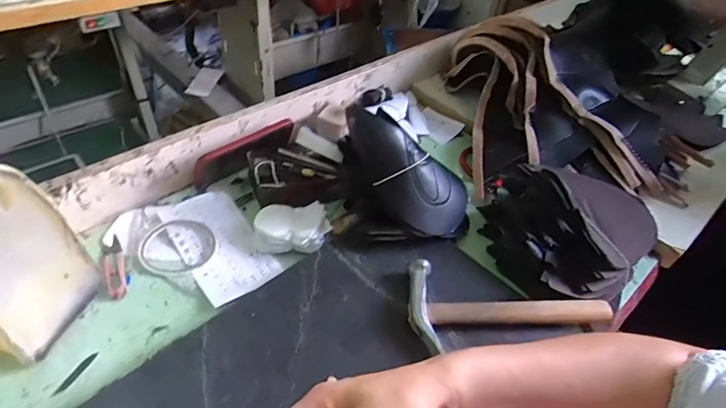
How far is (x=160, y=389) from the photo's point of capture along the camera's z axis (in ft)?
1.365

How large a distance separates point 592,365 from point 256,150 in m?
0.502

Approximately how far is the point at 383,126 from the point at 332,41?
156.3 cm

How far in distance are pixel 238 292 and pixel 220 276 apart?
0.034 metres

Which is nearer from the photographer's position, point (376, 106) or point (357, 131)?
point (357, 131)

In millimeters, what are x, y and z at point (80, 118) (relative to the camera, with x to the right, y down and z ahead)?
(-1022, -310, 1609)

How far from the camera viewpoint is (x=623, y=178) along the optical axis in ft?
2.252

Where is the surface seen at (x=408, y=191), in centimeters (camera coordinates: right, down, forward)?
(5.6, -1.6, 55.4)

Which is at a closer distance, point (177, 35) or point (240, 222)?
point (240, 222)

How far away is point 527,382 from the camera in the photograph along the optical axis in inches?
13.31

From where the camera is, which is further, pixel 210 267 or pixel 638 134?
pixel 638 134

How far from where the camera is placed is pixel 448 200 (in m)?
0.595

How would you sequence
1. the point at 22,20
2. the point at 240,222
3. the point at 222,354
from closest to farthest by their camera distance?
the point at 222,354 < the point at 240,222 < the point at 22,20

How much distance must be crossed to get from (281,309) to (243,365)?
7.4 cm

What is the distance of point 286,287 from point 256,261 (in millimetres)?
71

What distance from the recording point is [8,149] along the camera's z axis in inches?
58.51

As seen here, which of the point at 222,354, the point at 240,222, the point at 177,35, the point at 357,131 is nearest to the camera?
the point at 222,354

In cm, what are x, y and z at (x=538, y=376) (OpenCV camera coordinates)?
(13.4, 13.1, 33.9)

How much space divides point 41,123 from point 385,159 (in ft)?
5.122

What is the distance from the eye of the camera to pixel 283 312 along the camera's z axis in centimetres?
49.5

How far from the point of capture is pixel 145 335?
1.590 ft

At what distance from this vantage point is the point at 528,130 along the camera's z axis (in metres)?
0.707

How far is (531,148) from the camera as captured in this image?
27.34 inches
